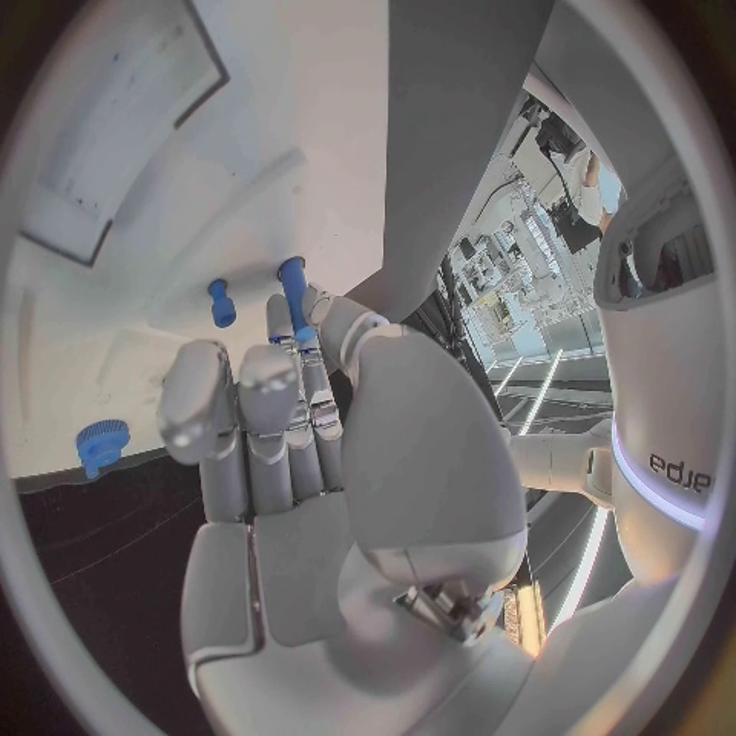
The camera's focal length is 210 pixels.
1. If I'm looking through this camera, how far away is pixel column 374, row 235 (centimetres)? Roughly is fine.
17
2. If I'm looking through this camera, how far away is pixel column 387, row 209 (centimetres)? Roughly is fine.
15
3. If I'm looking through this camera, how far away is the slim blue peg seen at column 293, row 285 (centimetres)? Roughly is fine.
12
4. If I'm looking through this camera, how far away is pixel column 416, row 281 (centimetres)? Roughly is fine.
38
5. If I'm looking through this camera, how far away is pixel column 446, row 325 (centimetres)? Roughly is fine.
69
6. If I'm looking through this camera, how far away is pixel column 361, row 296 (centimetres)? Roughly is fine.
28
